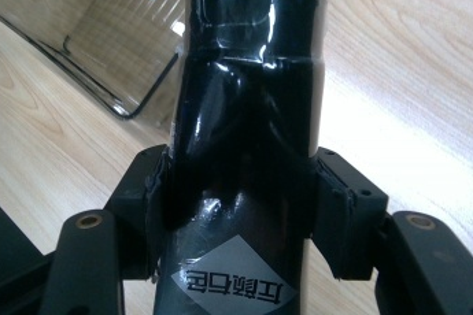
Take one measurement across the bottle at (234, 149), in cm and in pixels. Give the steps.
Actual span ≈ 3.9 cm
Edges: (171, 145), (313, 156)
Span in pixels = sqrt((313 - 171)^2 + (156 - 145)^2) = 142 px
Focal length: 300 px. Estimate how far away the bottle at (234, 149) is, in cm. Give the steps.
Depth = focal length * actual span / span in pixels = 300 * 3.9 / 142 = 8.2 cm
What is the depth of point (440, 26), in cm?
20.4
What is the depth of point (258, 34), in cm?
7.3
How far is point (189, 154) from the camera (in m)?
0.080
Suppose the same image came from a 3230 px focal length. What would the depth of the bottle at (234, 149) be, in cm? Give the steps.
Depth = focal length * actual span / span in pixels = 3230 * 3.9 / 142 = 88.7 cm
